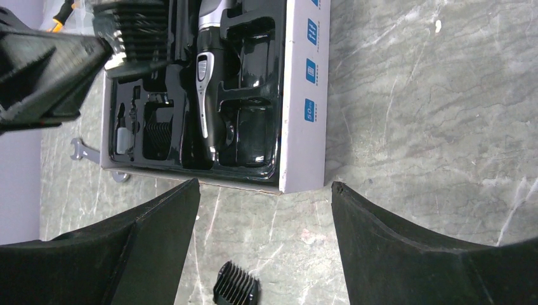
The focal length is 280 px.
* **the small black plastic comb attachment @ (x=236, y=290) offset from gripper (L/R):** left: 3.2 centimeters
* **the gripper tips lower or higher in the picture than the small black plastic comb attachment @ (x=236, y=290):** higher
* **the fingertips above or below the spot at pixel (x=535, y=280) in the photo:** above
